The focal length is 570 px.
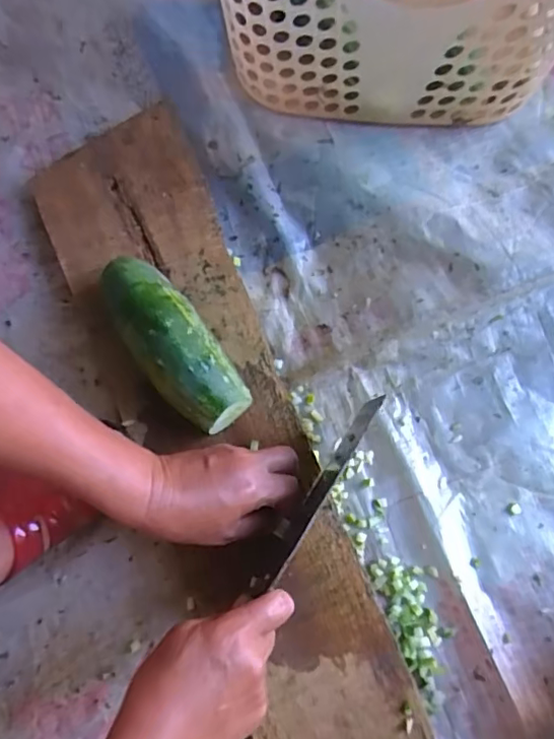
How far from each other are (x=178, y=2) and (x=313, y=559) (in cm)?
61.8

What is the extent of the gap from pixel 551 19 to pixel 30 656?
692 mm

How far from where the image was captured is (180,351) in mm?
459

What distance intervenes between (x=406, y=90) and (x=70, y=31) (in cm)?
37.2

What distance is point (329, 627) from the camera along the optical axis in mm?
477

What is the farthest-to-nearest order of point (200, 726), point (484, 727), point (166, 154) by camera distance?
point (166, 154), point (484, 727), point (200, 726)

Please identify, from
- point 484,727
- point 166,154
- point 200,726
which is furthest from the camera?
point 166,154

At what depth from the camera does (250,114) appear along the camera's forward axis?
2.045 feet

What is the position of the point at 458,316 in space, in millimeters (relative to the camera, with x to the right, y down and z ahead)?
(170, -50, 538)

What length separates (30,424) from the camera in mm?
347

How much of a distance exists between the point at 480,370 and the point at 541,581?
194 mm

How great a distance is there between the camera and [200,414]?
47.2 centimetres

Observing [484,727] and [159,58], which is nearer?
[484,727]

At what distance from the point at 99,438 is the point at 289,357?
0.218 metres

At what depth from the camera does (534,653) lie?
1.605 ft

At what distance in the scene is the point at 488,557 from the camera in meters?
0.505

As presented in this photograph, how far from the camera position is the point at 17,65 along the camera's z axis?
0.640 m

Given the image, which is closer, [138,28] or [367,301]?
[367,301]

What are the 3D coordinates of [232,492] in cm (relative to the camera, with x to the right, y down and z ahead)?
(-3.3, 9.1, 42.2)

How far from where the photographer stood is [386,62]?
523mm

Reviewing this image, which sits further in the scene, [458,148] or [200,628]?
[458,148]

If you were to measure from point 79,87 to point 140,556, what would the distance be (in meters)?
0.502

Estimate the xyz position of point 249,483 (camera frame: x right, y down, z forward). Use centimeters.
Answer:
(-2.1, 8.5, 42.4)
